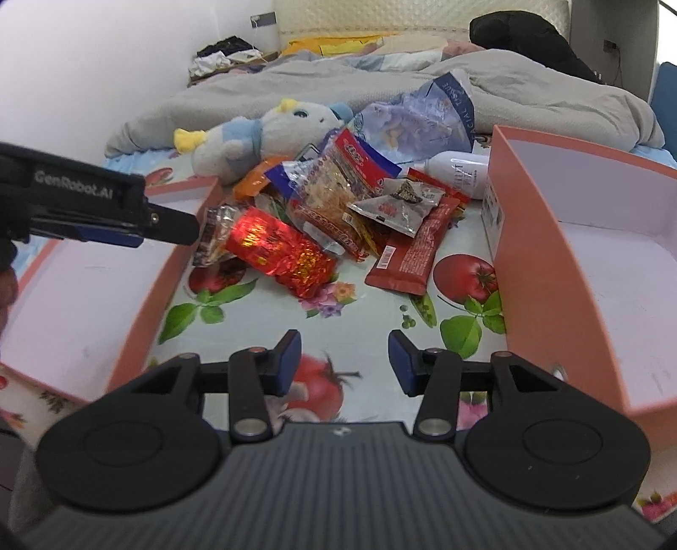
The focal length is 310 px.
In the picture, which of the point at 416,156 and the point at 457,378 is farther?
the point at 416,156

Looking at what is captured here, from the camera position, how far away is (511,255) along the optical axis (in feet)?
0.79

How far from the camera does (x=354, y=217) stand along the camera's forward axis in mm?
332

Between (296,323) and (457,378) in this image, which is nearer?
(457,378)

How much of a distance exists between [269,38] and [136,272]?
200.0 centimetres

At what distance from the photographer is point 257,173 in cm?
37.6

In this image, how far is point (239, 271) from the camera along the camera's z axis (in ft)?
1.04

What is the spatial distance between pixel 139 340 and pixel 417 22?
6.353ft

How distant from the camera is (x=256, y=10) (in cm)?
151.5

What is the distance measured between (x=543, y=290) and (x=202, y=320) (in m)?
0.28

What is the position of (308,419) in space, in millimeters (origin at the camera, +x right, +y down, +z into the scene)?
(-25, 111, 198)

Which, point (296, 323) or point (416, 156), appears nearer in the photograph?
point (296, 323)

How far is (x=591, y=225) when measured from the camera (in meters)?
0.33

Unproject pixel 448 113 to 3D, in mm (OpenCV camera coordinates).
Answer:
(149, -210, 396)

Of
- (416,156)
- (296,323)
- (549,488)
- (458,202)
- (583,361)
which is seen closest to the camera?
(549,488)

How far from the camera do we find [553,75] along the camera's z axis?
633 millimetres

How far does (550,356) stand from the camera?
0.473ft

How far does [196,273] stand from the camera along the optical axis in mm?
319

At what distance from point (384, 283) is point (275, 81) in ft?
1.92

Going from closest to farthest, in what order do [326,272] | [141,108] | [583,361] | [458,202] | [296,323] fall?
[583,361]
[296,323]
[326,272]
[458,202]
[141,108]

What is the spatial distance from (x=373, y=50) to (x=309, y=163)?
87.5 centimetres

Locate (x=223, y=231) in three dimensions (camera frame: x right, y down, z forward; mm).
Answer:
(-136, -33, 335)

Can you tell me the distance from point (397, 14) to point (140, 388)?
1979 mm
